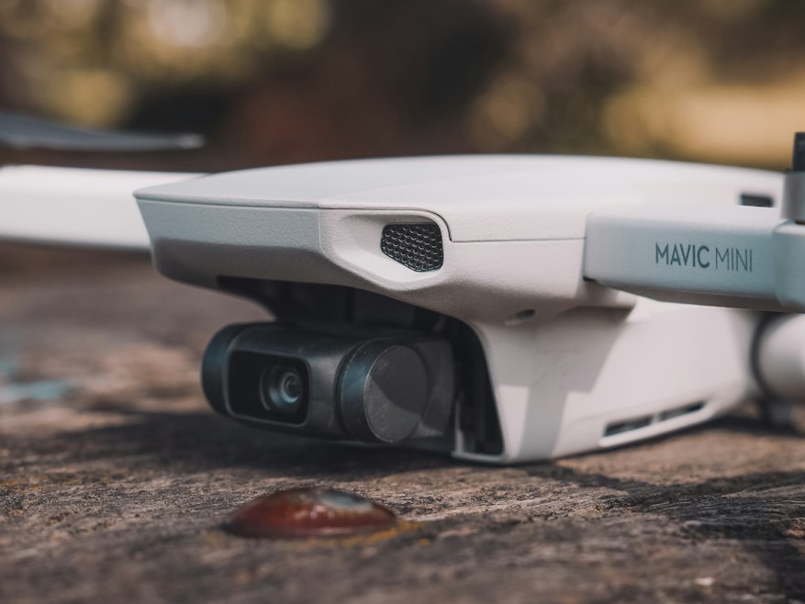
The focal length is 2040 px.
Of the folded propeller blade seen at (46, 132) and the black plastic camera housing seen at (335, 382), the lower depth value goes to the black plastic camera housing.
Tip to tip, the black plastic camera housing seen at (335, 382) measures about 3.9 cm.
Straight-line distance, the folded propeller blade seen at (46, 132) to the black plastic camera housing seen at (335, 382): 11.6 cm.
